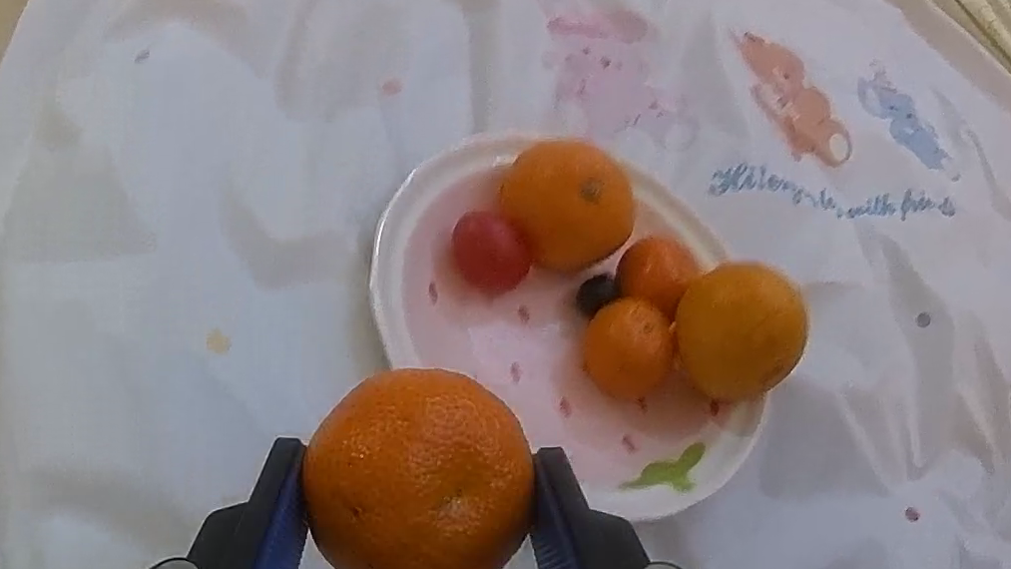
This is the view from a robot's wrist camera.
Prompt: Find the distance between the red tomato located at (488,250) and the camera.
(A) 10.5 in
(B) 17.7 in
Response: A

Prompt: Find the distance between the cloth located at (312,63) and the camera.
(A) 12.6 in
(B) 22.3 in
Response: A

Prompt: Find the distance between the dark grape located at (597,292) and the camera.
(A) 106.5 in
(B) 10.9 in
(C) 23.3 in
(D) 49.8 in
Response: B

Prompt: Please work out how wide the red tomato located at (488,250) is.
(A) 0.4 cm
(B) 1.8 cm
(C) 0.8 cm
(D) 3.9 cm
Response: D

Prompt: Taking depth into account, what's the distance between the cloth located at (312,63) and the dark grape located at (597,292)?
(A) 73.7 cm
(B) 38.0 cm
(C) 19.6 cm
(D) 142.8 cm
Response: C

